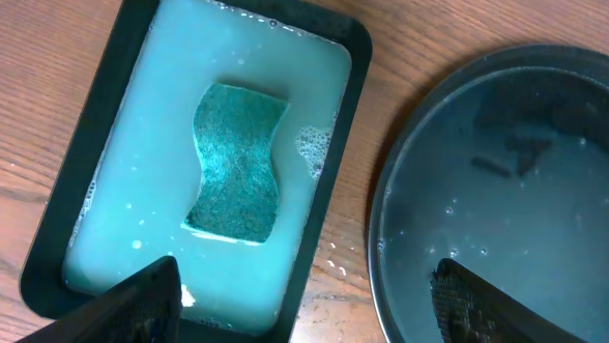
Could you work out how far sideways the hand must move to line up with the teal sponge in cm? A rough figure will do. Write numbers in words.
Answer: Five centimetres left.
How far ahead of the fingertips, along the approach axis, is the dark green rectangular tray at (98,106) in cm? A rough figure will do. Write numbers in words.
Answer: Seventeen centimetres.
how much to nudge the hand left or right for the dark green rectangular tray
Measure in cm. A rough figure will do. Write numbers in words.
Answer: Fifteen centimetres left.
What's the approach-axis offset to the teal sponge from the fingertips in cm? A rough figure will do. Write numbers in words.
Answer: Sixteen centimetres.
